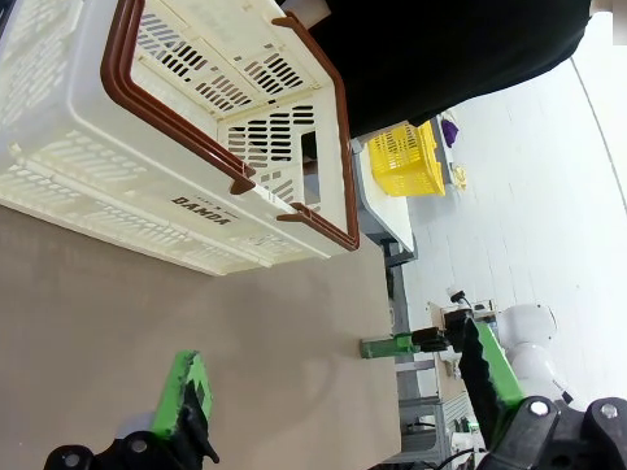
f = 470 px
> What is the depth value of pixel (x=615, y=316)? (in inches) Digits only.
145.8
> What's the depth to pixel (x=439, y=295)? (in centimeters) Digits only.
464.0
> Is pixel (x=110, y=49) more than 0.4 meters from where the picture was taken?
no
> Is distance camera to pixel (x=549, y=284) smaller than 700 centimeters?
yes
